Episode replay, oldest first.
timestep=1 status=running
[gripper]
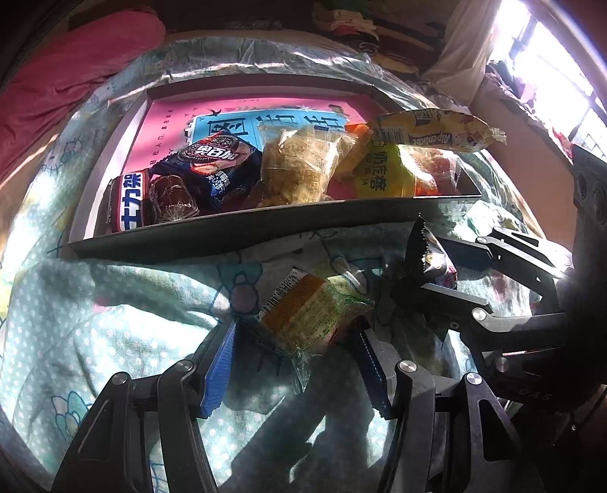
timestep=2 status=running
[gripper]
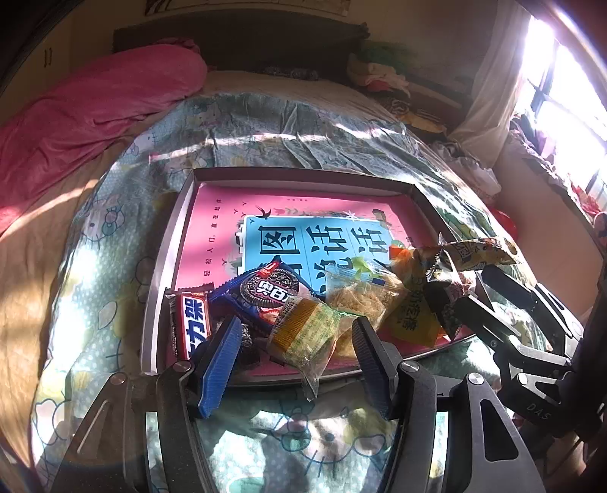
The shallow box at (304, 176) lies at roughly 10.9 inches from the camera.
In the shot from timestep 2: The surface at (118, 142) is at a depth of 14.4 inches.
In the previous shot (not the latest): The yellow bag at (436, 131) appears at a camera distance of 4.8 inches.
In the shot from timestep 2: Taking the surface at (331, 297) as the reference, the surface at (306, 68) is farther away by 46.7 inches.
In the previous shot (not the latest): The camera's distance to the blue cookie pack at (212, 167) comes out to 4.9 inches.
